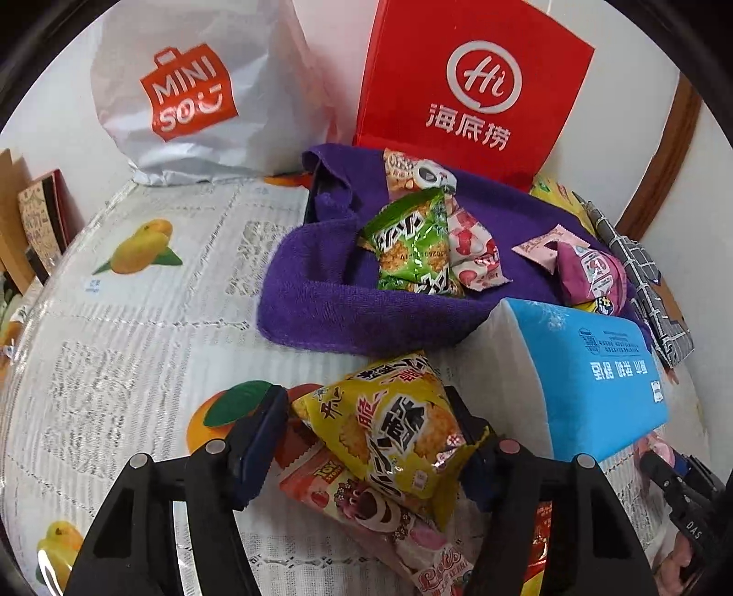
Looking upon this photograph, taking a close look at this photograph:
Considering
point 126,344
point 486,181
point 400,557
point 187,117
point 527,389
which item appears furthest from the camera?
point 486,181

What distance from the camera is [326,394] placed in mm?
100

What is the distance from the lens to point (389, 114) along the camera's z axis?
0.23 metres

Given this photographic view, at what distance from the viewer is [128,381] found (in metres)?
0.11

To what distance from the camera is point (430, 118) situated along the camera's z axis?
22.8 centimetres

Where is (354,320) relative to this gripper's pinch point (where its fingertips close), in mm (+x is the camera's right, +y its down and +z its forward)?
(-3, -34, 0)

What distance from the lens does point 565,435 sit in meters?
0.08

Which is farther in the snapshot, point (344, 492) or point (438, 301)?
point (438, 301)

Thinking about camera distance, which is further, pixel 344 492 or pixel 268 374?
pixel 268 374

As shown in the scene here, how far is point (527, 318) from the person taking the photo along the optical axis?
111mm

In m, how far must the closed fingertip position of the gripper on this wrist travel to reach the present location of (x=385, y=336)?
0.03

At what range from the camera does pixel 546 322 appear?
109mm

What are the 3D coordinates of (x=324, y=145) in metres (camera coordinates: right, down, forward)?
(-0.036, -0.167, 0.233)

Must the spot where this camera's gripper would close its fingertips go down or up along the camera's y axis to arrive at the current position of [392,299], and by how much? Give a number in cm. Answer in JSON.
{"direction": "up", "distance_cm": 4.4}

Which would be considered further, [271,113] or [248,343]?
[271,113]

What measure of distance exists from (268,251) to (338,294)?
0.09 metres

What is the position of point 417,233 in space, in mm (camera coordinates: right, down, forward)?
(30, -47, 147)

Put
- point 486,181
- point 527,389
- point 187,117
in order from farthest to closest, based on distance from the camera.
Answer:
point 486,181
point 187,117
point 527,389

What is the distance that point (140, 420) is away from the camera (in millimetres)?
103

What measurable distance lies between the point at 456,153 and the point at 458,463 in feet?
0.98

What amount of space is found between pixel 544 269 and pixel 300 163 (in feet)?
0.89

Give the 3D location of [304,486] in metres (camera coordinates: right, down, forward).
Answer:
(-0.021, 0.062, 0.089)

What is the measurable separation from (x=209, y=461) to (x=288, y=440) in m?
0.04

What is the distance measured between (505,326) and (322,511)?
10.8 centimetres

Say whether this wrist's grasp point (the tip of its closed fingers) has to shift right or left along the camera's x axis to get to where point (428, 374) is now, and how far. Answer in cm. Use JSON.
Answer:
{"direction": "right", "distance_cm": 2.5}

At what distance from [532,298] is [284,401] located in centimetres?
20.9

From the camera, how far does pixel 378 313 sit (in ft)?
0.42
